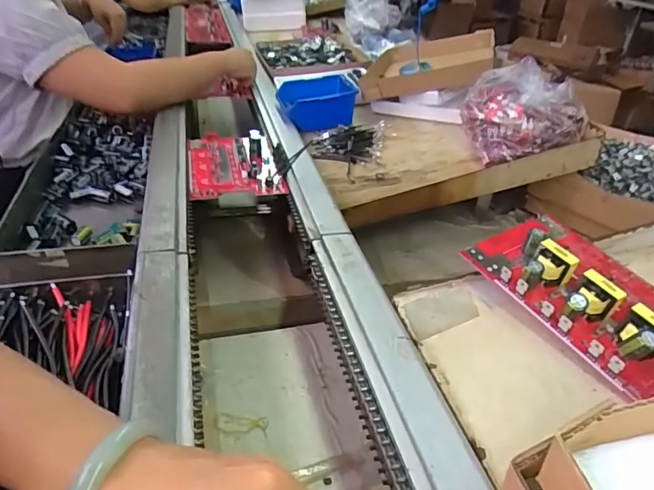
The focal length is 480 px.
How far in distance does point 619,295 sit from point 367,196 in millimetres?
353

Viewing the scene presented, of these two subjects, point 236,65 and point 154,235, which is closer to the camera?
point 154,235

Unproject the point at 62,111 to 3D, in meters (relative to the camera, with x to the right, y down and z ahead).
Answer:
(-0.479, -0.242, 0.872)

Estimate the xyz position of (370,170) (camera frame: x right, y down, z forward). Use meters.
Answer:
(0.066, -0.112, 0.726)

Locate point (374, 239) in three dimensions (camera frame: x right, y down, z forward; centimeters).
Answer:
(7.2, -0.9, 73.1)

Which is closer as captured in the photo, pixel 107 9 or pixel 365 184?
pixel 365 184

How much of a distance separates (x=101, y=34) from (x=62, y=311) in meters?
1.111

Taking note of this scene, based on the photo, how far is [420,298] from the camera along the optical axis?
1.495 feet

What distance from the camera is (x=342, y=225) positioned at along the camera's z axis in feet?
1.851

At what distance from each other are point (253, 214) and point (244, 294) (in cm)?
16.1

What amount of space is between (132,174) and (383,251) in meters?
0.398

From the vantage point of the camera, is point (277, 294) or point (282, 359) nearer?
point (282, 359)

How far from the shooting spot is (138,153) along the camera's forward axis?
0.791 m

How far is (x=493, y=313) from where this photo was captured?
43.9cm

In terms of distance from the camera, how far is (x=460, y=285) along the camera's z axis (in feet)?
1.535

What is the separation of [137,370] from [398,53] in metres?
0.958

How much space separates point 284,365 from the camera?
0.525m

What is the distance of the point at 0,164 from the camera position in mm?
931

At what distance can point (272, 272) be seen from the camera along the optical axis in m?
0.676

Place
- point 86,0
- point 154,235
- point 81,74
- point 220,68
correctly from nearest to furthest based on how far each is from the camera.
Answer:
1. point 154,235
2. point 81,74
3. point 220,68
4. point 86,0

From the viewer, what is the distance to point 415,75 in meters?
0.851

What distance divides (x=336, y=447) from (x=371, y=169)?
418 millimetres

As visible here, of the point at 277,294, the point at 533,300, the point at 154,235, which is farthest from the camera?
the point at 277,294
